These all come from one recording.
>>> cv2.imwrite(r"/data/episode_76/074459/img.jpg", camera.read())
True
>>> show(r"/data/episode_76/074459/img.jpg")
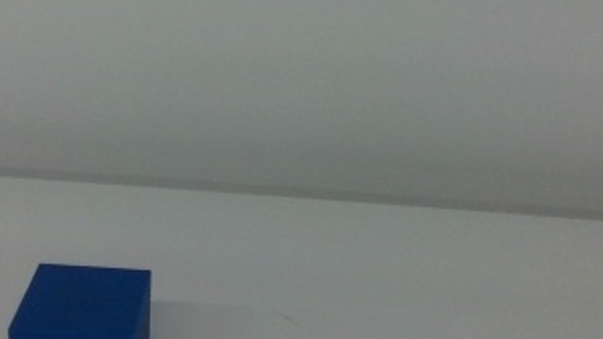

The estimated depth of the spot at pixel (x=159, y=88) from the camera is six hundred thirty-four millimetres.
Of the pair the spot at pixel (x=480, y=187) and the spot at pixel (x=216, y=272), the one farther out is the spot at pixel (x=480, y=187).
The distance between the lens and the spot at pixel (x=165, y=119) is six hundred forty-four millimetres.
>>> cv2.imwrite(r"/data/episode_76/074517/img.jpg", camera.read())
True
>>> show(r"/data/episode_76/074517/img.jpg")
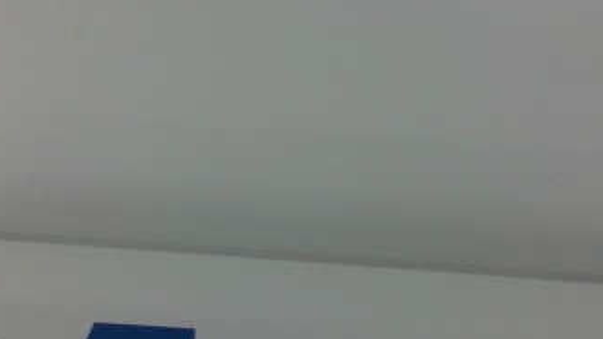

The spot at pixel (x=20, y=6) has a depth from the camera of five hundred ninety-seven millimetres.
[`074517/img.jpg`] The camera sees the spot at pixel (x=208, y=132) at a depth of six hundred thirty-two millimetres.
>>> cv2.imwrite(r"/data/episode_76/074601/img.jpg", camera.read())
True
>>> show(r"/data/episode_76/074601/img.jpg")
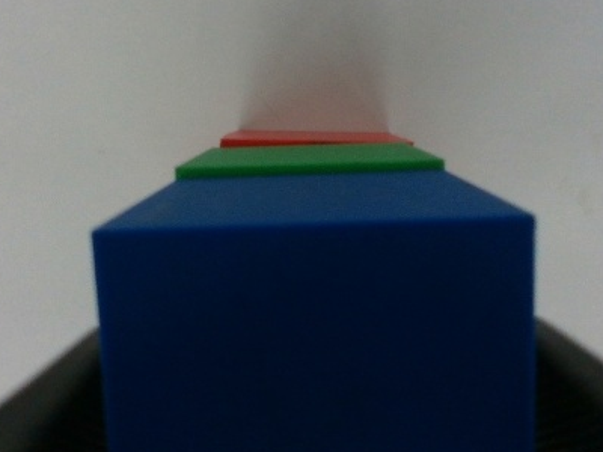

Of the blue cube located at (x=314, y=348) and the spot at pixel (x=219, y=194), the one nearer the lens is the blue cube located at (x=314, y=348).
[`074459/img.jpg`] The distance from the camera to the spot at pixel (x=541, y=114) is six hundred fifty-three millimetres.
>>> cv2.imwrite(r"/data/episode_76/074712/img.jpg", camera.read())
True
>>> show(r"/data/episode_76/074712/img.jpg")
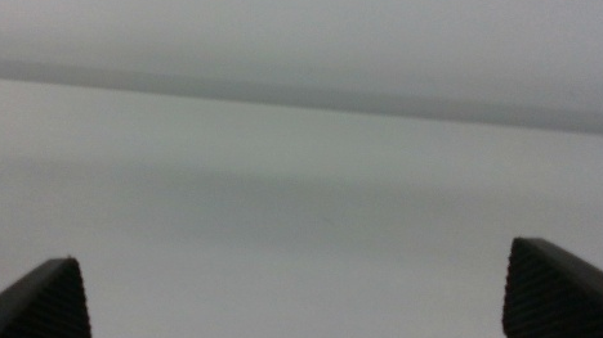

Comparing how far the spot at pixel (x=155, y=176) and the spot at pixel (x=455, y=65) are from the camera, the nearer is the spot at pixel (x=155, y=176).
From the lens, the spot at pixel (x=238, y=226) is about four hundred eighty-eight millimetres away.
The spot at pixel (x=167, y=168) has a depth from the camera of five hundred thirty millimetres.
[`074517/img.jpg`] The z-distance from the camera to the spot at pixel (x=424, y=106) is six hundred twenty-five millimetres.
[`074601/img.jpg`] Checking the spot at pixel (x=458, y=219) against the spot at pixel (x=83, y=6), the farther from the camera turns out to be the spot at pixel (x=83, y=6).
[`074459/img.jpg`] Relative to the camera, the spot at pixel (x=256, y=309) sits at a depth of four hundred eighty-seven millimetres.
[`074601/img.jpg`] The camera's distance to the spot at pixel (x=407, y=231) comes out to ninety millimetres.
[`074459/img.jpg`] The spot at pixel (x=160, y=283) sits five hundred one millimetres from the camera.
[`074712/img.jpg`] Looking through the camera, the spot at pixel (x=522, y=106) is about six hundred sixty millimetres away.
